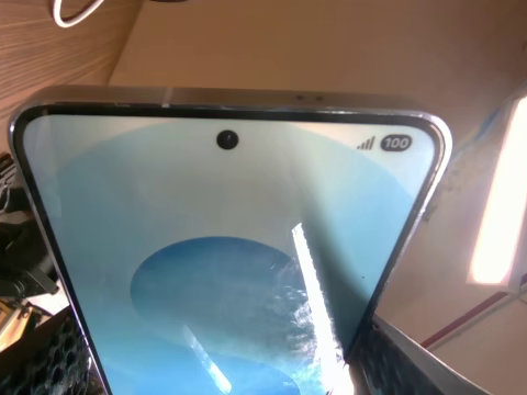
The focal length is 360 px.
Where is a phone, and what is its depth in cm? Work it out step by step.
Location: (227, 201)
Endpoints: (47, 241), (406, 241)
Apparent size = 406 - 47 = 359 px
Real size: about 7.3 cm
Depth = focal length * real size / apparent size = 360 * 7.3 / 359 = 7.3 cm
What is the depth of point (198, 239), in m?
0.073
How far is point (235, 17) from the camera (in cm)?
74.7
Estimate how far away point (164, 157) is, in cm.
6.4
